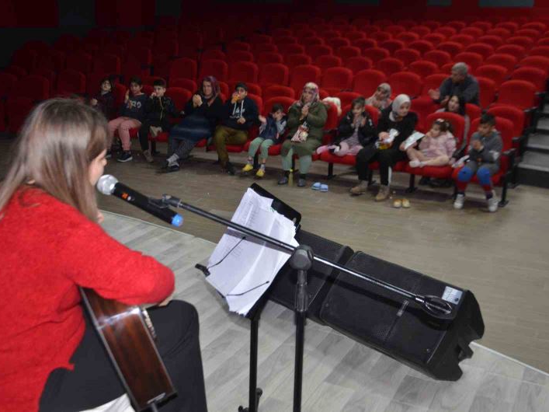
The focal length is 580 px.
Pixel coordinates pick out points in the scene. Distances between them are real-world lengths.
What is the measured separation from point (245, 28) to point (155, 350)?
10.2 m

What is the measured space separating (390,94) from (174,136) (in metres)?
2.37

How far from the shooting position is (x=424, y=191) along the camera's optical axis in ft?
17.9

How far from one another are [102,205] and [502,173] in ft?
11.3

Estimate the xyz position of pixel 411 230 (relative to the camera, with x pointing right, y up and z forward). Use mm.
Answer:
(1056, -188, 4478)

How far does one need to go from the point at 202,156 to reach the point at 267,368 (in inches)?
169

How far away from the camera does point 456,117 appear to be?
536 centimetres

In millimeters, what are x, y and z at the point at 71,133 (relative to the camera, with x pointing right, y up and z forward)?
(-482, 173, 1374)

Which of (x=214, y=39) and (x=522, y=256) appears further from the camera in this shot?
(x=214, y=39)

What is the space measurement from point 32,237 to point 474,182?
4.38 m

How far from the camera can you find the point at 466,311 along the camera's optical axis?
2319 millimetres

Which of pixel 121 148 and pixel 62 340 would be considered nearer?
pixel 62 340

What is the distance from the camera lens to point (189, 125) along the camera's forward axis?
20.3 feet

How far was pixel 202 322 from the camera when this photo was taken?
3.00m

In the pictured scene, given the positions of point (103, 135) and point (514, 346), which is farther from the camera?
point (514, 346)

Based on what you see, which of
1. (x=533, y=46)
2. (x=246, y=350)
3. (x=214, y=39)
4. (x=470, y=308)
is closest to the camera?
(x=470, y=308)

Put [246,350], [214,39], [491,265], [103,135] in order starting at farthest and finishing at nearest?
1. [214,39]
2. [491,265]
3. [246,350]
4. [103,135]

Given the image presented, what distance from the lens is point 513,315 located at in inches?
127

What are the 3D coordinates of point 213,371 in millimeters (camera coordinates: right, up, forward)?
(-276, -745, 2605)

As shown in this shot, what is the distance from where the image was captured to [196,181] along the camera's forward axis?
18.8 ft

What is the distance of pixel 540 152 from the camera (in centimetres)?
607

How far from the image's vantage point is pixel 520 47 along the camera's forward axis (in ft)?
25.2

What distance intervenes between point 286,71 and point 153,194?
9.39 ft
